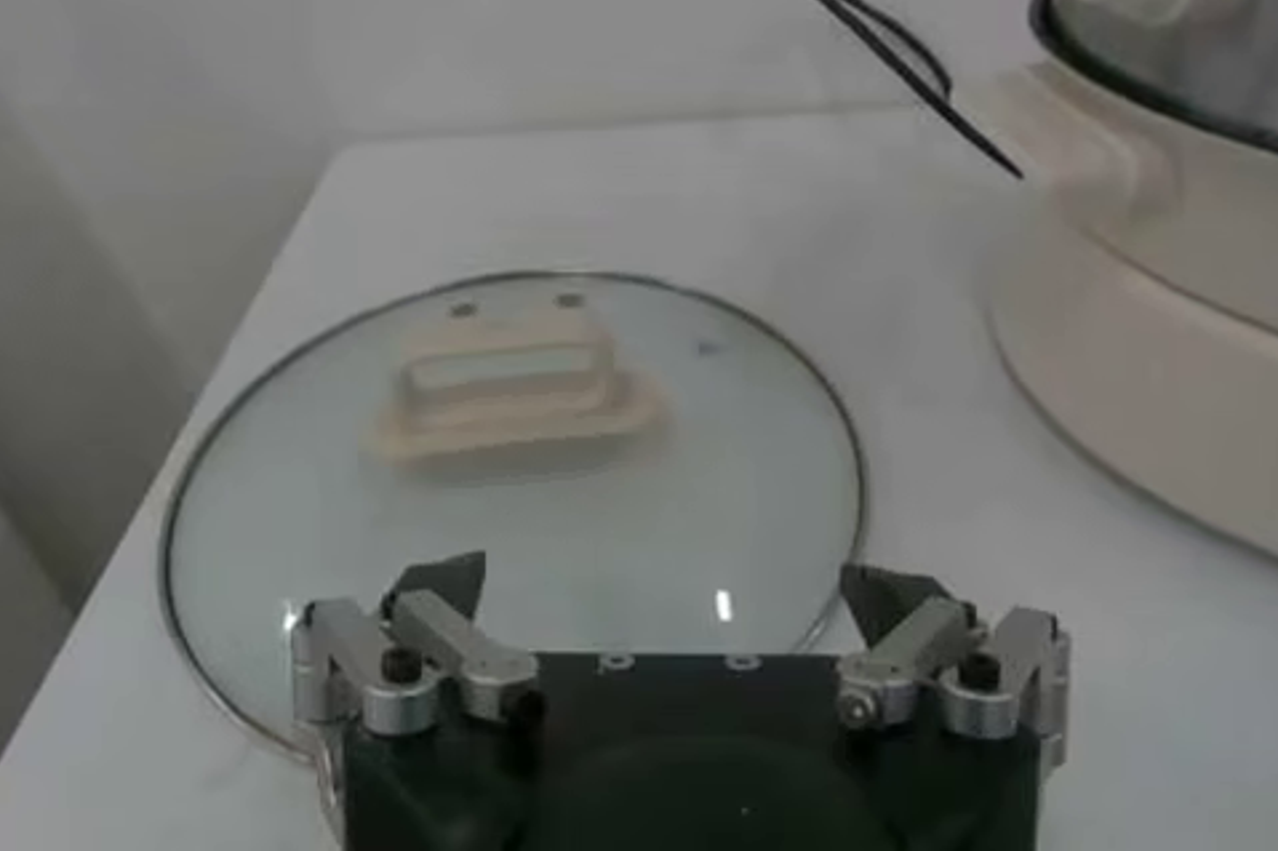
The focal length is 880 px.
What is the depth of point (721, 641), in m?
0.303
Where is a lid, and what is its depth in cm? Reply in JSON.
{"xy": [588, 425], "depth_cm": 34.2}
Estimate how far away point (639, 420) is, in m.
0.346
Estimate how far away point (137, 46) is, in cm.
59.0
